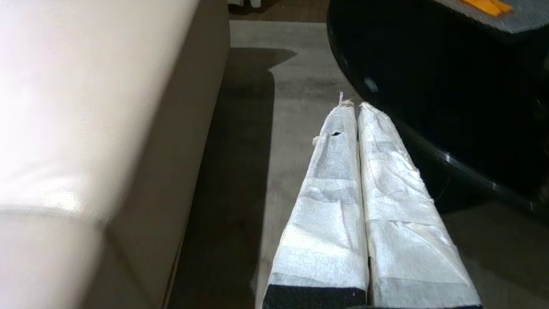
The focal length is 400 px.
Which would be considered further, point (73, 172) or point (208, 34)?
point (208, 34)

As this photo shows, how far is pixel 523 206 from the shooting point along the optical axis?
0.37 meters

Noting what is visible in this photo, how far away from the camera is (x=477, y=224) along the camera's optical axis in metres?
0.85

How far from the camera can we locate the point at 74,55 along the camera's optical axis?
0.59 meters

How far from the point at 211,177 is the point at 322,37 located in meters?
0.72

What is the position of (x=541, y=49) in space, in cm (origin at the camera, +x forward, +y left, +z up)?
(57.9, -42.2, 16.7)

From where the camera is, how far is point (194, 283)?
80.0 centimetres

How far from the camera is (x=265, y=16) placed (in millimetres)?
1543

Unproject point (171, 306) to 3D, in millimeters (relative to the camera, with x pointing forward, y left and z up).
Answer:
(769, 186, -280)

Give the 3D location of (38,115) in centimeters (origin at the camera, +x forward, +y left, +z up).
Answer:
(50.0, 27.7, 4.7)

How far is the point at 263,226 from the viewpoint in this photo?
88.2cm

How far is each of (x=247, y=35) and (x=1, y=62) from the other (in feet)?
3.16

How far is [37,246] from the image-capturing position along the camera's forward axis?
0.38 meters

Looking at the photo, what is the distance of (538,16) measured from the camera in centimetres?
65.0

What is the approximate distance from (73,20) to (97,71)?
0.16 meters

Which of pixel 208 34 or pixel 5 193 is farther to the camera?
pixel 208 34

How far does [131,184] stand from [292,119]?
0.71 meters

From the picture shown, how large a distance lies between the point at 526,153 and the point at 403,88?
16.9 centimetres

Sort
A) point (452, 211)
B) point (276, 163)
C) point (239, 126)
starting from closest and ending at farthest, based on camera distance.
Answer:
point (452, 211) → point (276, 163) → point (239, 126)

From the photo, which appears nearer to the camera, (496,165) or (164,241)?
(496,165)

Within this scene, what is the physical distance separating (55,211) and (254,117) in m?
0.76

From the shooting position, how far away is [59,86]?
53.7 cm

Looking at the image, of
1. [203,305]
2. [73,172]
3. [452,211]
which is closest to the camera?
[73,172]
